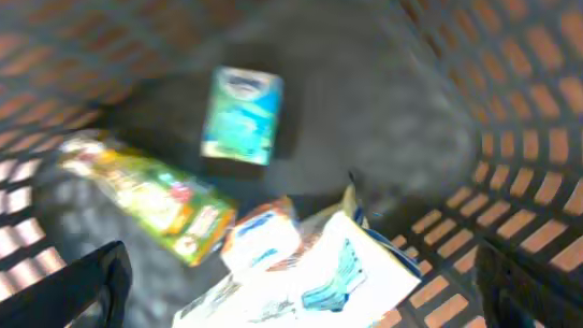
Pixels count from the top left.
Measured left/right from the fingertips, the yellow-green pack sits 125mm to the left.
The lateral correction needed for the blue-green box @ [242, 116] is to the left.
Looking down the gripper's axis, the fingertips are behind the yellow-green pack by 165mm.
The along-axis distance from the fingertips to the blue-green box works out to 220mm.
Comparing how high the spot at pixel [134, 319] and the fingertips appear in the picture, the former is lower.
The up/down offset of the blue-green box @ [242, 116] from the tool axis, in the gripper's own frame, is 51mm down.
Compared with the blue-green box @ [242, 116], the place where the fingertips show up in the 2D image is lower.
